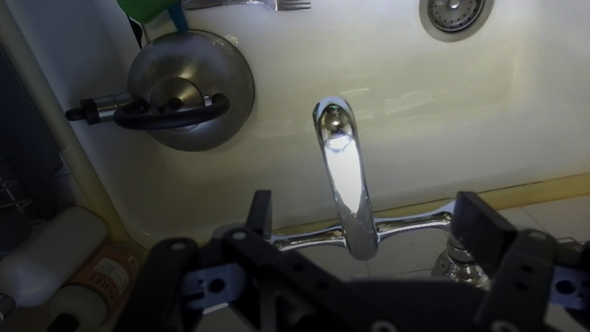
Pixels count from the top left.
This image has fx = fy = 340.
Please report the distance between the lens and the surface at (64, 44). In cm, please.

52.2 centimetres

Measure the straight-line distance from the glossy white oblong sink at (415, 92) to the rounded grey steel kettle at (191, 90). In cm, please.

39.1 centimetres

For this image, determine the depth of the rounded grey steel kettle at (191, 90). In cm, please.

51.3 centimetres

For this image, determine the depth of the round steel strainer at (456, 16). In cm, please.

56.4 centimetres

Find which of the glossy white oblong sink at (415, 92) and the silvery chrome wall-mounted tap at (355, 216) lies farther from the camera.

The glossy white oblong sink

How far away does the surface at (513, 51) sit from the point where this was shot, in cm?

57.7 centimetres

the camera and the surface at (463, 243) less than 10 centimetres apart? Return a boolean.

False

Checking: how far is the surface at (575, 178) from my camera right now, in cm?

50.0 centimetres

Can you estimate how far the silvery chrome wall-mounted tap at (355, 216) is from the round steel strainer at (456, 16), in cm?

47.7 centimetres

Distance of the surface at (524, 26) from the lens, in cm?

55.7 centimetres

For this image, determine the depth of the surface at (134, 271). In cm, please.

53.6 centimetres

